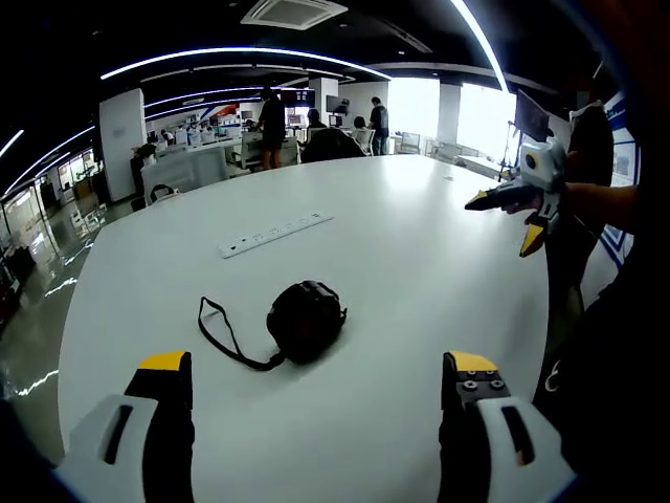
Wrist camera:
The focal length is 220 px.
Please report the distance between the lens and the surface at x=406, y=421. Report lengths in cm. 17.5 cm
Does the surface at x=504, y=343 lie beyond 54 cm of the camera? nope
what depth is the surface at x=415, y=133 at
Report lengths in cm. 475.2 cm
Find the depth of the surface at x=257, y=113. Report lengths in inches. 221.7 in
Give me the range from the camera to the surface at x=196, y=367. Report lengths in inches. 8.6 in
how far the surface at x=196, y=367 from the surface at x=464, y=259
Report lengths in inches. 21.0 in
